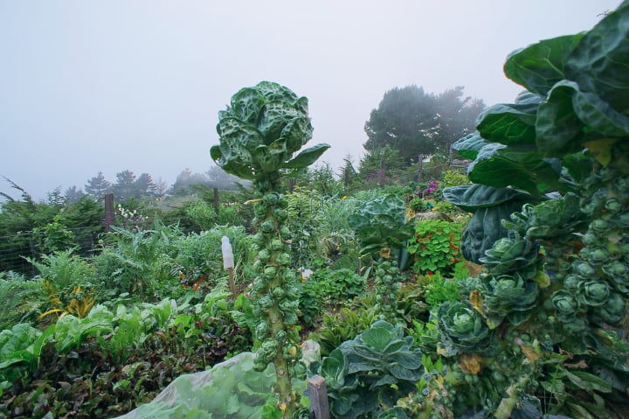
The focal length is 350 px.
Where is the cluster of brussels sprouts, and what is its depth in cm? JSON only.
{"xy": [274, 288], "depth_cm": 96.3}
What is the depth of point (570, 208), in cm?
65.8
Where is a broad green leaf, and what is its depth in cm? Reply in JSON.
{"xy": [514, 170], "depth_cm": 73.9}
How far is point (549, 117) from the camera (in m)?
0.577
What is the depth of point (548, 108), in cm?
57.1
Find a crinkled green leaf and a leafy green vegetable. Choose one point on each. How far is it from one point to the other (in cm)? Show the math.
Crinkled green leaf: at (481, 196), depth ≈ 88.3 cm
Leafy green vegetable: at (462, 329), depth ≈ 77.3 cm
Gap in the image plane ≈ 31.4 cm
Depth gap = 88.3 - 77.3 = 11.0 cm
Straight-line distance = √(gap in the image plane² + depth gap²) = √(31.4² + 11.0²) = 33.3 cm
